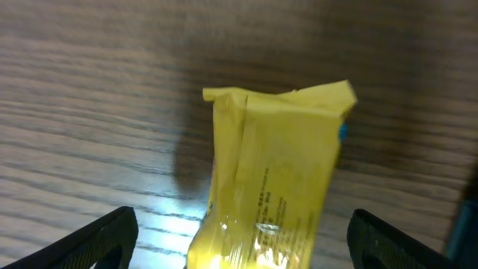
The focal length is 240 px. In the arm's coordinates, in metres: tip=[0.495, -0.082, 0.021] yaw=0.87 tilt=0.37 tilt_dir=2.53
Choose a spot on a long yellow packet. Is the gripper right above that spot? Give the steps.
Long yellow packet: at (278, 143)
Going straight down, the gripper lands at: (238, 220)
Error right in the picture: about 0.015 m
Error up in the picture: about 0.031 m
Picture right, in the arm's axes = (cos(yaw), sin(yaw)) = (cos(0.87), sin(0.87)) = (0.645, 0.764)
Picture up, in the arm's axes = (-sin(yaw), cos(yaw)) = (-0.764, 0.645)
Move = error right * picture right + error up * picture up = 0.015 * (0.645, 0.764) + 0.031 * (-0.764, 0.645) = (-0.014, 0.031) m
Target = tip + move = (0.495, -0.082) + (-0.014, 0.031) = (0.481, -0.051) m
Distance to move = sqrt((-0.014)^2 + 0.031^2) = 0.034 m
Lined up (within 0.02 m)? 0.034 >= 0.02, so no
